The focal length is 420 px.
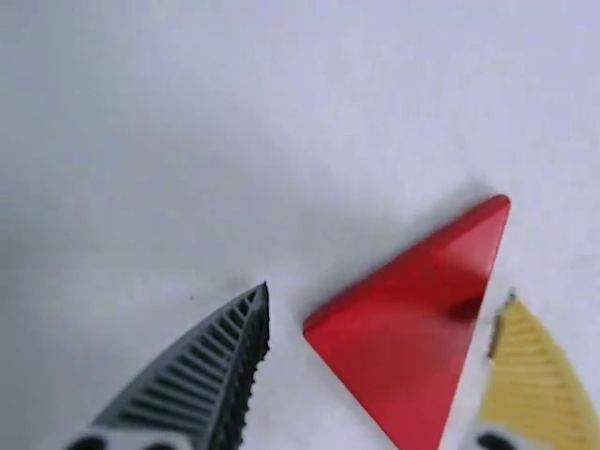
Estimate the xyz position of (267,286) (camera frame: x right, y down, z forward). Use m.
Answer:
(-0.010, 0.018, 0.125)

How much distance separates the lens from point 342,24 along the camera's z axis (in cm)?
10.6

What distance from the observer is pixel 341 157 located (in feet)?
0.375

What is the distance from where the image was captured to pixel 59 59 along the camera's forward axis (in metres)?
0.111

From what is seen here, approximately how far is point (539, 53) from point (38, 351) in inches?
6.60

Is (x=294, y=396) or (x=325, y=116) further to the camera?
(x=294, y=396)

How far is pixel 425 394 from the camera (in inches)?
5.00

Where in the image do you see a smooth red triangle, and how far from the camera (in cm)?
(413, 357), 12.3 cm

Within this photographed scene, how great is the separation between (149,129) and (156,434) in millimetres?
76

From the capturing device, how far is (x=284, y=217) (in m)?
0.120

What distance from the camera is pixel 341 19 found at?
0.345 ft

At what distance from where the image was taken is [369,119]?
11.1cm

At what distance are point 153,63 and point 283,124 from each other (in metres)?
0.037

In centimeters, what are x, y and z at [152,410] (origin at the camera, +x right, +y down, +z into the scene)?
(-2.8, 3.5, 8.1)

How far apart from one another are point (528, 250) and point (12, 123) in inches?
5.78

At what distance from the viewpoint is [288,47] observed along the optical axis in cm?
10.8

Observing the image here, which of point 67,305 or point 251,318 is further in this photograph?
point 67,305
